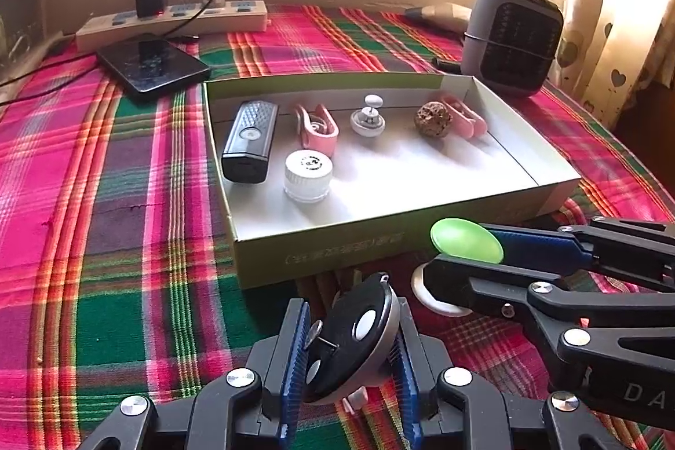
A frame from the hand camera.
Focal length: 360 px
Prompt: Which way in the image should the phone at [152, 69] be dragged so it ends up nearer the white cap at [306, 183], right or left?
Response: right

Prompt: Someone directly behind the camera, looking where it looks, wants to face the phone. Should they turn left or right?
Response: left

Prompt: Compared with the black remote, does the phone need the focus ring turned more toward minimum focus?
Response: no

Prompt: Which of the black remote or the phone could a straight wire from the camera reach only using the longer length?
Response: the phone

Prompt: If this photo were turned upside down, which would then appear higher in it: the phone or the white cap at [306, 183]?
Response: the white cap

